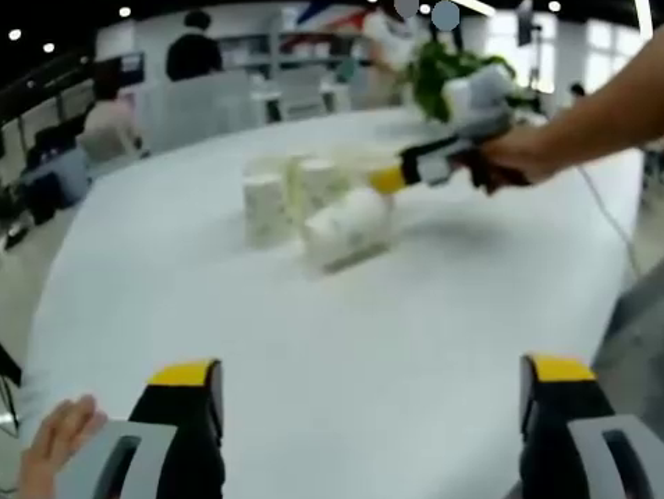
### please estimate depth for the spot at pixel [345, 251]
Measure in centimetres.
It's 32.2 centimetres away.

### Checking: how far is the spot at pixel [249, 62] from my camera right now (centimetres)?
418.9 centimetres.

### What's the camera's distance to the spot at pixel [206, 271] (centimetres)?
The camera is 33.9 centimetres from the spot at pixel [206, 271].

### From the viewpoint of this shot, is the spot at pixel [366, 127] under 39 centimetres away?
no

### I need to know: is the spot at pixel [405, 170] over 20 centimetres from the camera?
yes

